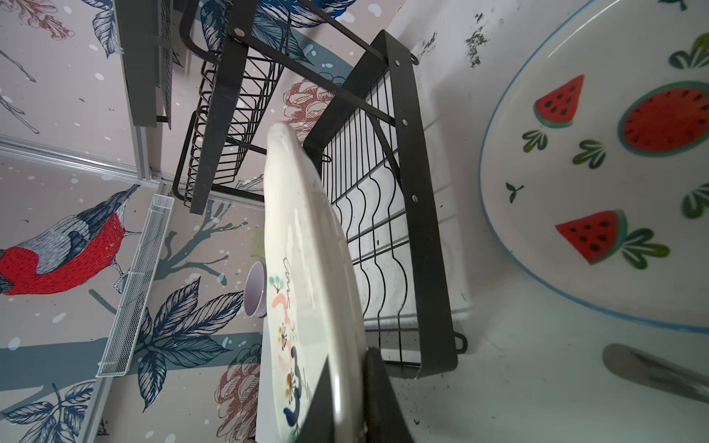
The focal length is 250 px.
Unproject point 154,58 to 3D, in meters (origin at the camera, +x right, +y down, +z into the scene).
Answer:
(-0.311, -0.233, 0.388)

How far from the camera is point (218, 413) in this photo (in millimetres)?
715

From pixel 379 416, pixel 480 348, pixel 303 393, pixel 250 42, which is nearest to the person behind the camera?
pixel 379 416

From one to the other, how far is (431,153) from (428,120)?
4.8 centimetres

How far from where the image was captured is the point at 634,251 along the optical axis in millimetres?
149

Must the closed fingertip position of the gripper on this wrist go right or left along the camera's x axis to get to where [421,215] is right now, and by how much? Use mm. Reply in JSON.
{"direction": "right", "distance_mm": 70}

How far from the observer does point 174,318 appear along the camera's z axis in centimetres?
74.2

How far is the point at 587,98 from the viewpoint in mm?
182

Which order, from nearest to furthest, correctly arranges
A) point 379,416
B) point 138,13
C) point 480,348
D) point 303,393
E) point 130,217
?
point 379,416 < point 303,393 < point 480,348 < point 138,13 < point 130,217

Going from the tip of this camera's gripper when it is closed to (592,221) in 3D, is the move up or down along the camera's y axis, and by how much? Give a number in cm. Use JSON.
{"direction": "up", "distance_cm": 4.8}

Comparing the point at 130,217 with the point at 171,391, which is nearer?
the point at 171,391

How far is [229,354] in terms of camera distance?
0.782 m

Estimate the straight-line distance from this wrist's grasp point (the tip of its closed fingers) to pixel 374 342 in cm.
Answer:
27.2

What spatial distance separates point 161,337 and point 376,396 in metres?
0.891

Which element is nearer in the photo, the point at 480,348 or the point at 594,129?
the point at 594,129

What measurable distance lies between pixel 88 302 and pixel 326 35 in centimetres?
87.1

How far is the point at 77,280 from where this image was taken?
2.164ft

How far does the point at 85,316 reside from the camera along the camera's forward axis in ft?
2.109

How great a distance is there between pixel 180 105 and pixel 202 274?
48.7 centimetres

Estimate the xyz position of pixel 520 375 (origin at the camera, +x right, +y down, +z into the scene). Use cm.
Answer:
(13.6, 12.0, 20.1)

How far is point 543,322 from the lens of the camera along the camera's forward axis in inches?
7.70

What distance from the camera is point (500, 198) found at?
0.724 ft

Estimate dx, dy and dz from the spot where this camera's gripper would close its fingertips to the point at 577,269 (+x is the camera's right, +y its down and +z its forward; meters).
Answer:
(0.154, -0.018, 0.075)

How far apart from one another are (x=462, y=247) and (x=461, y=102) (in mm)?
164

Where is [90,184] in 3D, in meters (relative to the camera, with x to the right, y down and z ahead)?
(-0.793, -0.095, 0.749)

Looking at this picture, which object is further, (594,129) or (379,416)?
(594,129)
